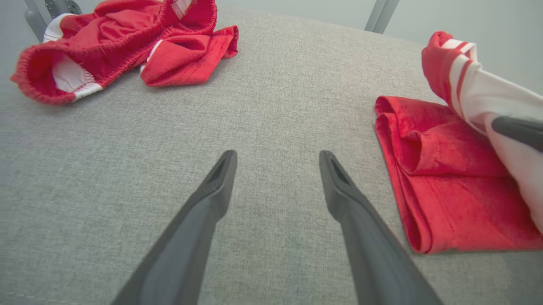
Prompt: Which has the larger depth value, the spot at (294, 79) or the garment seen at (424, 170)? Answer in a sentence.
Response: I think the spot at (294, 79).

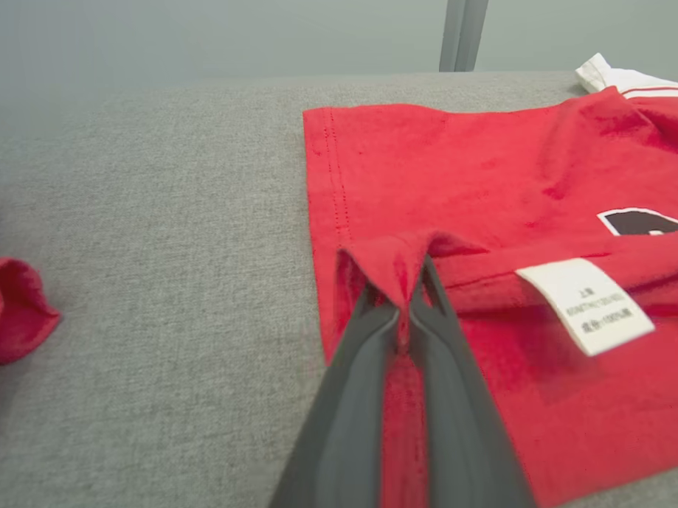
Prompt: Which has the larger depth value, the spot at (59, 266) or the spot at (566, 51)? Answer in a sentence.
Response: I think the spot at (566, 51).

